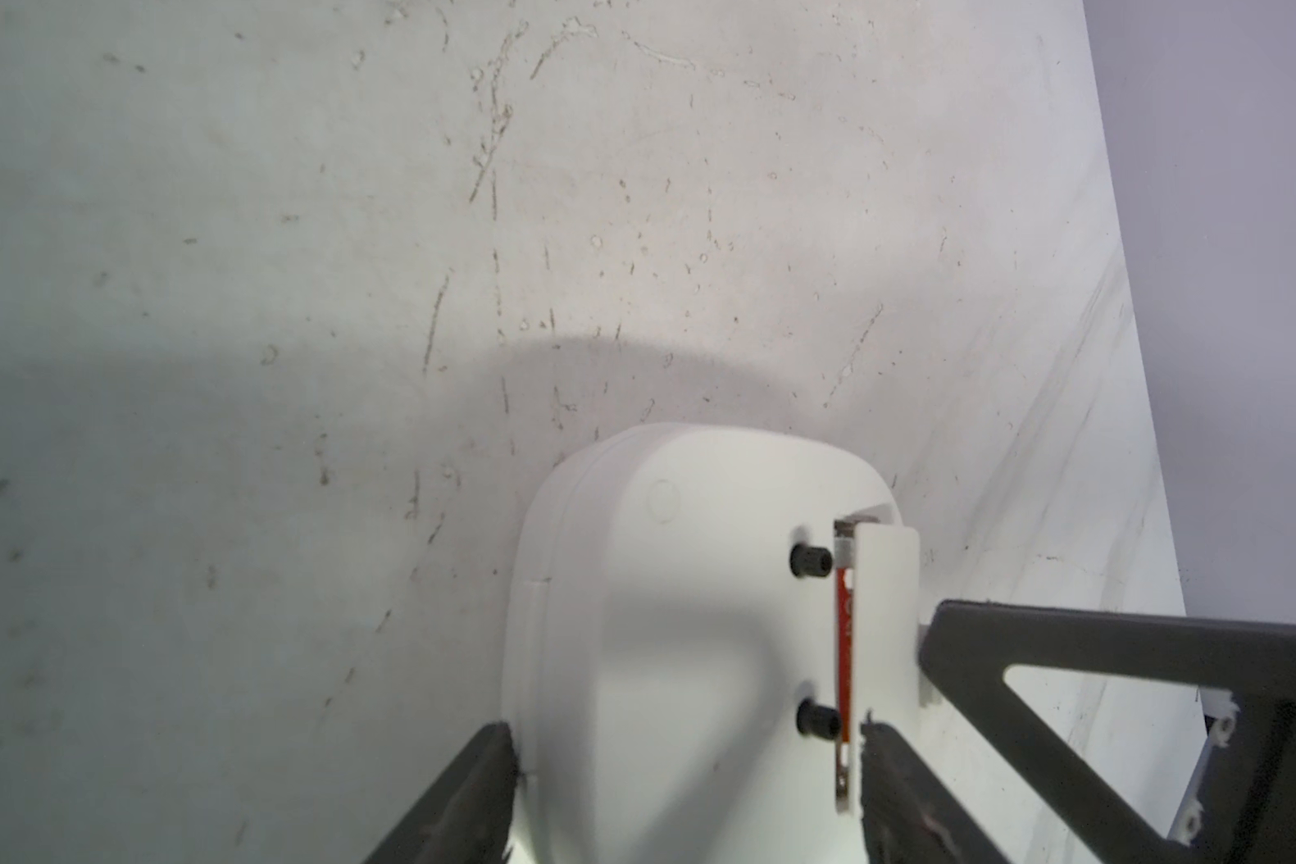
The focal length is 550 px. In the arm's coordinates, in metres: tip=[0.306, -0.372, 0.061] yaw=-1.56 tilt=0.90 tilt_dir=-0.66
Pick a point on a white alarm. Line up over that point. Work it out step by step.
White alarm: pixel (670, 642)
Spot straight below the gripper: (694, 756)
Gap right in the image ≈ -0.006 m
Gap up in the image ≈ 0.018 m
Image right, in the arm's axes = (cos(yaw), sin(yaw)) = (cos(-1.56), sin(-1.56)) = (0.011, -1.000)
Image up, in the arm's axes = (-sin(yaw), cos(yaw)) = (1.000, 0.011)
Move = gap right × image right + gap up × image up = -0.006 × (0.011, -1.000) + 0.018 × (1.000, 0.011) = (0.018, 0.006) m
Goal = tip + move = (0.306, -0.372) + (0.018, 0.006) = (0.324, -0.366) m
Length of the move = √(0.018² + 0.006²) = 0.019 m
Lined up already (within 0.02 m)? 0.019 < 0.02, so yes
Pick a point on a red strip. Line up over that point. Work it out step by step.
Red strip: pixel (843, 633)
Spot straight below the gripper: (694, 756)
Gap right in the image ≈ 0.040 m
Gap up in the image ≈ 0.016 m
Image right, in the arm's axes = (cos(yaw), sin(yaw)) = (cos(-1.56), sin(-1.56)) = (0.011, -1.000)
Image up, in the arm's axes = (-sin(yaw), cos(yaw)) = (1.000, 0.011)
Move = gap right × image right + gap up × image up = 0.040 × (0.011, -1.000) + 0.016 × (1.000, 0.011) = (0.016, -0.040) m
Goal = tip + move = (0.306, -0.372) + (0.016, -0.040) = (0.322, -0.412) m
Length of the move = √(0.016² + (-0.040)²) = 0.043 m
Lined up already (within 0.02 m)? 0.043 ≥ 0.02, so no
